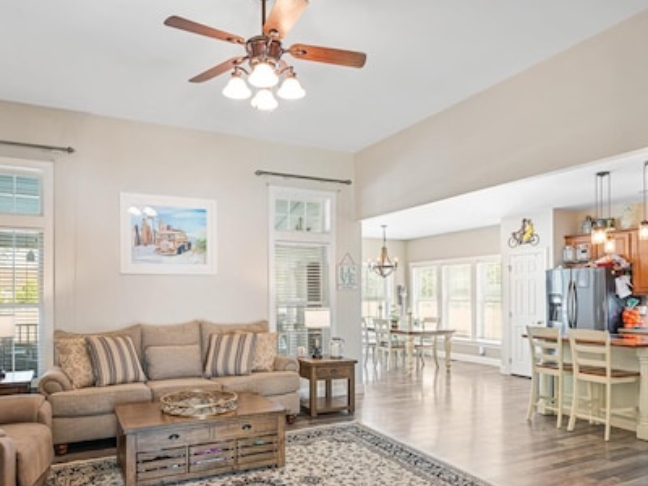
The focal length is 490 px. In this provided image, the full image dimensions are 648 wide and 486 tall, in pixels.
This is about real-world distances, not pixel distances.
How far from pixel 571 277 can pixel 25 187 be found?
680 cm

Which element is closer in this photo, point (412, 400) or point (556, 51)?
point (556, 51)

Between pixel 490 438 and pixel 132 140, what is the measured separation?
460 cm

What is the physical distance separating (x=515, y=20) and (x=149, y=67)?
8.96 ft

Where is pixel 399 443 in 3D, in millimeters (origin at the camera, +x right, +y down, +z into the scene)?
(640, 1740, 4147)

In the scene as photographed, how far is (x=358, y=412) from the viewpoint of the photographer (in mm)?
5273

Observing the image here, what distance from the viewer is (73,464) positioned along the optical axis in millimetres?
3506

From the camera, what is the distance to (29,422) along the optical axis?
3.07 metres

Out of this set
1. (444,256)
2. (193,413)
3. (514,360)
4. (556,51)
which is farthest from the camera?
(444,256)

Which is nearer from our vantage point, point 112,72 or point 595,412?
point 112,72

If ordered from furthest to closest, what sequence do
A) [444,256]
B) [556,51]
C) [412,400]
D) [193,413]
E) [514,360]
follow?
[444,256] → [514,360] → [412,400] → [556,51] → [193,413]

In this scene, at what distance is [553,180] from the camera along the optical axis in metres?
5.64

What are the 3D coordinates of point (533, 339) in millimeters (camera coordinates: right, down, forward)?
(2200, 1039, 5281)

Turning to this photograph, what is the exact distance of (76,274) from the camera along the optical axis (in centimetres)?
466

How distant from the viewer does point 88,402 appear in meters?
3.79

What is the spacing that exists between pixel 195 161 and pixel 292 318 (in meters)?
2.18

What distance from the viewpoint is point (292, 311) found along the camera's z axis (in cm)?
592

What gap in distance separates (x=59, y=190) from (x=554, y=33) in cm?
445

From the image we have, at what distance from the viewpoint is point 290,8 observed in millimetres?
2598

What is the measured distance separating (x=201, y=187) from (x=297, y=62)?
1992 mm

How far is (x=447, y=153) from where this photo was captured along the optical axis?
5104 mm

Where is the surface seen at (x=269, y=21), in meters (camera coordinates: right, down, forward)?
(-0.31, -1.18, 2.70)

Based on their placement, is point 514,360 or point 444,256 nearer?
point 514,360
